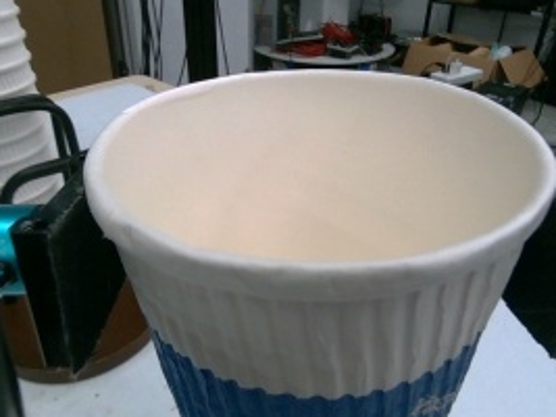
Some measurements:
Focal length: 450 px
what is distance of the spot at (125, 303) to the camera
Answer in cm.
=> 28.8 centimetres
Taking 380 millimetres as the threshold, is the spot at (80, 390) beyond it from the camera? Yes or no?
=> no
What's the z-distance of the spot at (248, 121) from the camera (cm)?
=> 10.0 centimetres
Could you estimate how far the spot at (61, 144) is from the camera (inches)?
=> 12.0 inches
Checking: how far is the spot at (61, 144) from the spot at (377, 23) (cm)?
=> 328.4 centimetres
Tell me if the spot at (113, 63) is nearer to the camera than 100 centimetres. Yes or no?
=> no
